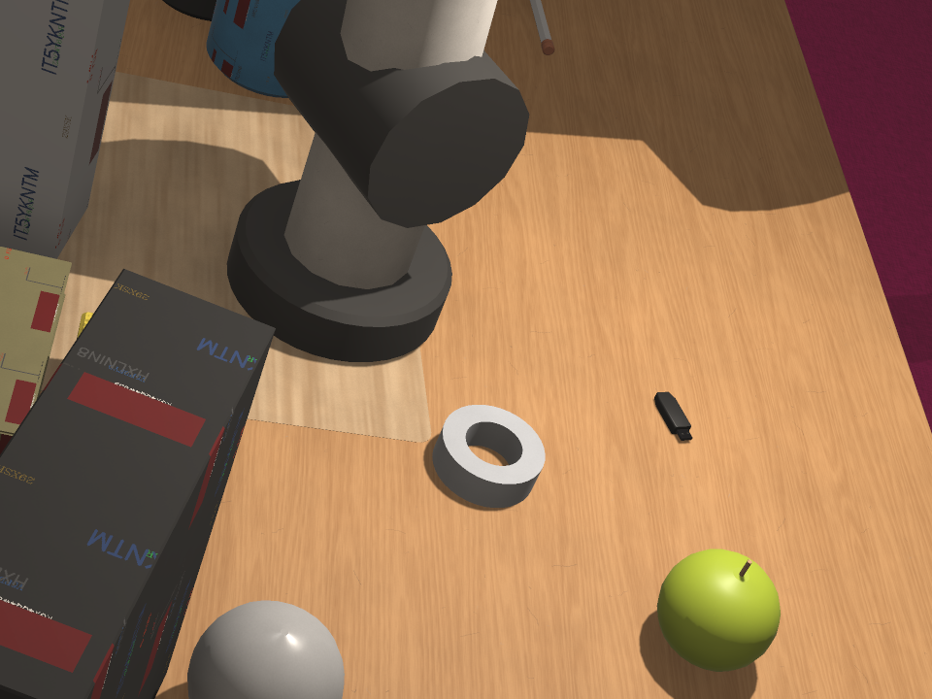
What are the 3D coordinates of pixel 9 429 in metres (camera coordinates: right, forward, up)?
(-0.215, 0.778, -0.038)

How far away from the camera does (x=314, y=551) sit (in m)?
0.813

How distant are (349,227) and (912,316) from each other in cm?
204.5

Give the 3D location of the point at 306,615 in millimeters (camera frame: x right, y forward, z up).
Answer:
(-68, 703, -113)

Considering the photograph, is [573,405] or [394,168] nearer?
[394,168]

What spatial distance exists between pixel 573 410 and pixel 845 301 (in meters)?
0.266

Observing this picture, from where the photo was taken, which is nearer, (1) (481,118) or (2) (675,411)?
(1) (481,118)

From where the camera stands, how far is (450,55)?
2.682 feet

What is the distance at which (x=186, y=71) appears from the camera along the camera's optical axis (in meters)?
1.078

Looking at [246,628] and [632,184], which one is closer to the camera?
[246,628]

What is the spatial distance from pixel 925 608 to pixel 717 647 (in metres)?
0.178

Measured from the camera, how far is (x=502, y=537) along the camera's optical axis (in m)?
0.860

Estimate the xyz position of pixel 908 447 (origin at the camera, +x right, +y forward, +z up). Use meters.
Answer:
(0.273, 1.023, -0.060)

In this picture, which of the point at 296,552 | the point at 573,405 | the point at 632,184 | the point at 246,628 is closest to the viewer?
the point at 246,628

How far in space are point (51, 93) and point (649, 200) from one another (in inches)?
17.79

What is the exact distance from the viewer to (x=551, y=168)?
112.7cm

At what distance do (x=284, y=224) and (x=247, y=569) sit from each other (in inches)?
8.93

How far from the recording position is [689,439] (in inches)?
37.73

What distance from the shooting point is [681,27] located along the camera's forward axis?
4.380ft

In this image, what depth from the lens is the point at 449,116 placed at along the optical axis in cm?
82.5

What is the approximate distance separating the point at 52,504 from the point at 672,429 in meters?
0.514

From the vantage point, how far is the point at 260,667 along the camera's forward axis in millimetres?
677

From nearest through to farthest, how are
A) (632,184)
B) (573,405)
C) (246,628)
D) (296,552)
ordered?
1. (246,628)
2. (296,552)
3. (573,405)
4. (632,184)
